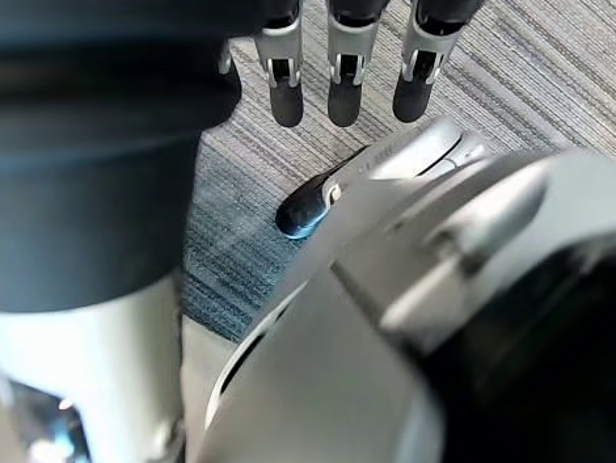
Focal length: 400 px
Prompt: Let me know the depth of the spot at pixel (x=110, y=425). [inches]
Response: 2.8 in.

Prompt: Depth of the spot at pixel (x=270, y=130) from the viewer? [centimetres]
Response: 55.4 cm.

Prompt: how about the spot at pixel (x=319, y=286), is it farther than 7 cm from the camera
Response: Yes.

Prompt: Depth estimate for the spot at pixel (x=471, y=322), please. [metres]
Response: 0.096 m.

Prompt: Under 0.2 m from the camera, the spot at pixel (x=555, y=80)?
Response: No.

